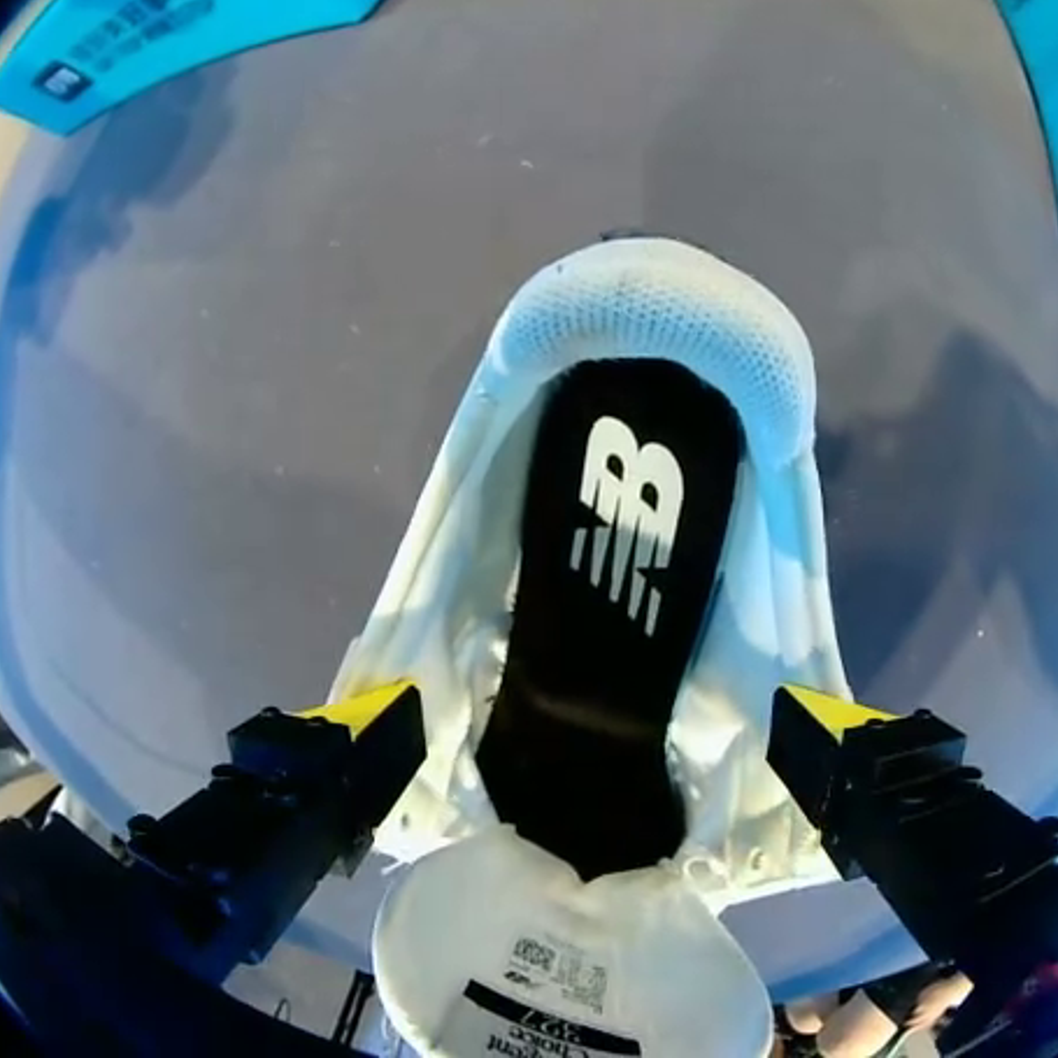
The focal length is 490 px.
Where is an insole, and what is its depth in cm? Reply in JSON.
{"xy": [628, 494], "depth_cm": 13.4}
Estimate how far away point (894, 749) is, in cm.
6.2
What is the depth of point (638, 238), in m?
0.16
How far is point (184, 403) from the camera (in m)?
0.16
